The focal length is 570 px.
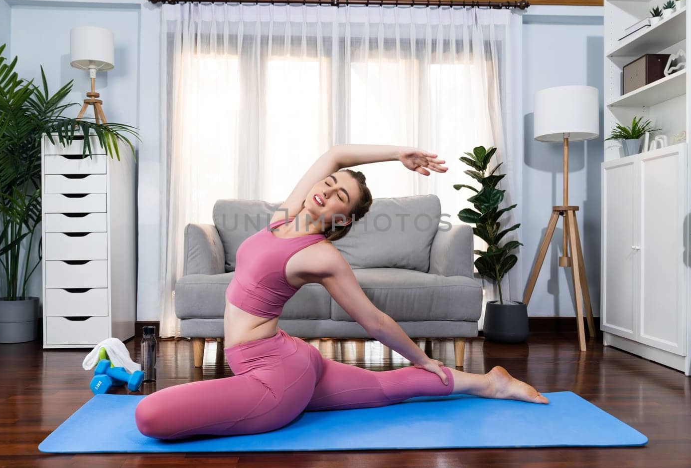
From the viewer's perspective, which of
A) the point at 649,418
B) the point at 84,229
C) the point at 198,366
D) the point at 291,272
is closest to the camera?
the point at 291,272

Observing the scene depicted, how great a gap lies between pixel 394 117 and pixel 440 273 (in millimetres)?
1381

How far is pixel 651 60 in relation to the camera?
130 inches

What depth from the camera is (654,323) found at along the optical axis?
3046 mm

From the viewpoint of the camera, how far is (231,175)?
13.1 ft

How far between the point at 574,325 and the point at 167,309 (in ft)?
9.50

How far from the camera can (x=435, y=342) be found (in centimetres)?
380

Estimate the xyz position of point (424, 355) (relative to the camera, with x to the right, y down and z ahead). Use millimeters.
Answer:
(280, 432, 2050)

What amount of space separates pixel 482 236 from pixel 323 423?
2.18 m

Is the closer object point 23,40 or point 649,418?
point 649,418

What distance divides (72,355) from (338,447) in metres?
2.09

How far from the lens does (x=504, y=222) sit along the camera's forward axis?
13.3ft

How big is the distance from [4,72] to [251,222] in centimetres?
199

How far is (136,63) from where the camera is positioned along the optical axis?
4.10 meters

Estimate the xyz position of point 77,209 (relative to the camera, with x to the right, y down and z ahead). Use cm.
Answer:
(-162, -15, 343)

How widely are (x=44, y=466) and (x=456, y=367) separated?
1961 mm

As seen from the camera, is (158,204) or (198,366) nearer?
(198,366)

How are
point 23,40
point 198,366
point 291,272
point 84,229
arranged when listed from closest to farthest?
point 291,272
point 198,366
point 84,229
point 23,40

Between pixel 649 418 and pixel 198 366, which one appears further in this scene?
pixel 198 366

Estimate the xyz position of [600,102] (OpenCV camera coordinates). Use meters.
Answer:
(1.87, -0.97, 4.22)

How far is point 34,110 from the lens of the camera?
153 inches

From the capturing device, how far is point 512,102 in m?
4.13

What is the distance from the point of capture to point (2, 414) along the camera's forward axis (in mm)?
2114
